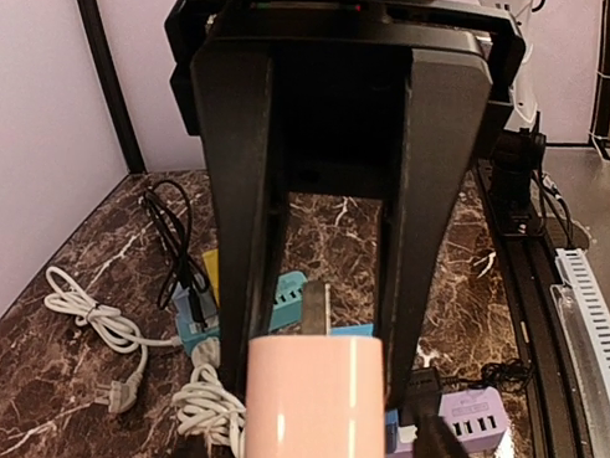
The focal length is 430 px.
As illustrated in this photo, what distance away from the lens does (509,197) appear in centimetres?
58.3

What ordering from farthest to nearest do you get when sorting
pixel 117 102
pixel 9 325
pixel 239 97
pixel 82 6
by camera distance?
pixel 117 102
pixel 82 6
pixel 9 325
pixel 239 97

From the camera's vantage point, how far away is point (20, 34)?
0.582 meters

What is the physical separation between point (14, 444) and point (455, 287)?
0.547m

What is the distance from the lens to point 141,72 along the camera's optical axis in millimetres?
832

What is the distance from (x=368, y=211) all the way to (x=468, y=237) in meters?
0.160

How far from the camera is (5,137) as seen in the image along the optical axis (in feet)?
1.889

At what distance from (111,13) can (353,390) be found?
0.941 meters

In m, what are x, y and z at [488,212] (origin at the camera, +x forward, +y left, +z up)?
(0.600, -0.276, 0.024)

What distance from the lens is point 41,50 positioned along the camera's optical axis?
0.639 metres

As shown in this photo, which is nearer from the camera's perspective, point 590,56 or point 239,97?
point 239,97

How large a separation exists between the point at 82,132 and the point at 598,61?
1029 mm

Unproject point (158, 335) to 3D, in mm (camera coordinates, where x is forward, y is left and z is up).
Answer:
(485, 177, -130)

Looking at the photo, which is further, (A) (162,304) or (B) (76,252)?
(B) (76,252)

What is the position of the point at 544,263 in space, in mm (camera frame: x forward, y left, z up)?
(493, -311, -45)

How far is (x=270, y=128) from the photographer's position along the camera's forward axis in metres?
0.093

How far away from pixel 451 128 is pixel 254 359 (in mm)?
62

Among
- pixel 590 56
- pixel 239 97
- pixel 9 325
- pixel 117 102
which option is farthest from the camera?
pixel 117 102

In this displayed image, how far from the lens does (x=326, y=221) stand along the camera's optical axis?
0.637m

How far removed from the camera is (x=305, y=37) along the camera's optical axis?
0.308 feet

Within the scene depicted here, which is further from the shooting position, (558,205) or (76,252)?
(76,252)

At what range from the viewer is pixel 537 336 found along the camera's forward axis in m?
0.404

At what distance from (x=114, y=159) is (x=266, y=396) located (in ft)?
3.071
